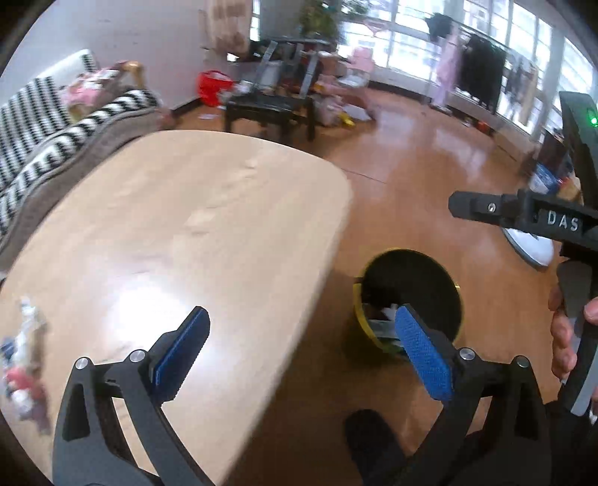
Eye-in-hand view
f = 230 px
Estimate the camera's range to the point at (452, 318). Round it. Use a full sentence.

The range from the camera to the point at (452, 318) is 40 cm.

The point at (482, 136) — depth? Round it. Use a full sentence.

As far as I can tell, the point at (482, 136) is 189 cm from the camera.

Could you tell me how far apart the point at (482, 136) and the point at (452, 318) really are? Round it. Use a full sentence.

The estimated distance from the point at (452, 318) to the point at (482, 136) is 277 cm.

How far is it from the point at (166, 107) over to the point at (184, 61)? Round it. Use a full sentence.

In the real scene, the point at (166, 107) and the point at (184, 61) are separated by 46 cm, point to point.

